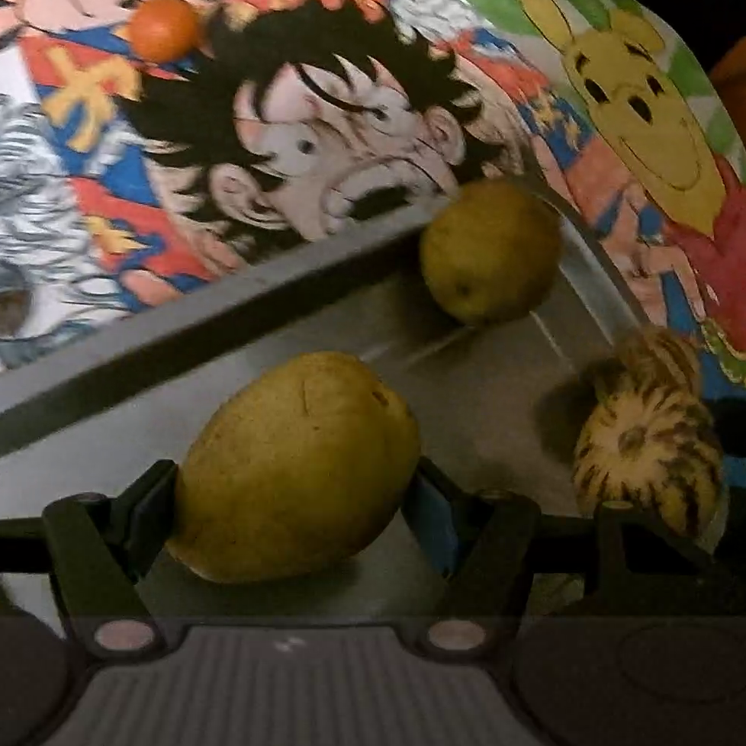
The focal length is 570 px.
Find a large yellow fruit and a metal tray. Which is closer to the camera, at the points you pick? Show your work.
Large yellow fruit: at (304, 464), depth ≈ 12.4 cm
Metal tray: at (126, 398), depth ≈ 18.1 cm
Comparison: 12.4 < 18.1
Closer: large yellow fruit
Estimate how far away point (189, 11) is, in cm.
22.4
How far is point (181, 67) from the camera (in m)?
0.238
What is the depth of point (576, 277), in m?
0.248
